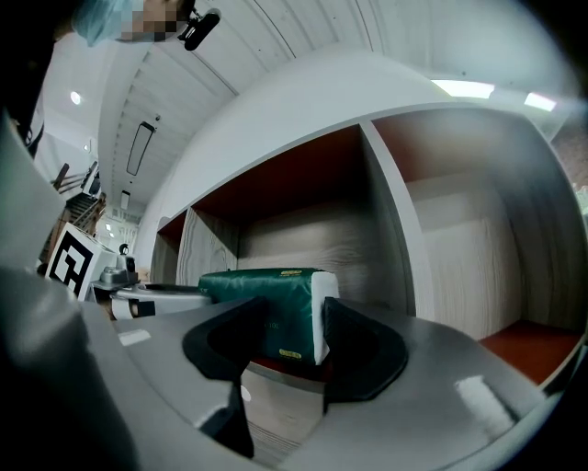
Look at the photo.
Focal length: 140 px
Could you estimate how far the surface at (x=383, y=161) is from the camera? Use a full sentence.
The estimated depth of the surface at (x=383, y=161) from the camera is 0.088 meters.
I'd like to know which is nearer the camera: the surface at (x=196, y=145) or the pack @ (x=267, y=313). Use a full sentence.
Of the two, the surface at (x=196, y=145) and the pack @ (x=267, y=313), the one nearest the camera is the pack @ (x=267, y=313).
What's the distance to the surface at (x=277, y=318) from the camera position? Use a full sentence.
The distance from the camera to the surface at (x=277, y=318) is 0.097 meters.
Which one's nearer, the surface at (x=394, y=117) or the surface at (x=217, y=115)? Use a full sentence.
In the comparison between the surface at (x=394, y=117) and the surface at (x=217, y=115), the closer to the camera is the surface at (x=394, y=117).
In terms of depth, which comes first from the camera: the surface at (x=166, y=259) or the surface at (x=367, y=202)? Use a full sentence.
From the camera's viewpoint, the closer of the surface at (x=166, y=259) and the surface at (x=367, y=202) is the surface at (x=367, y=202).
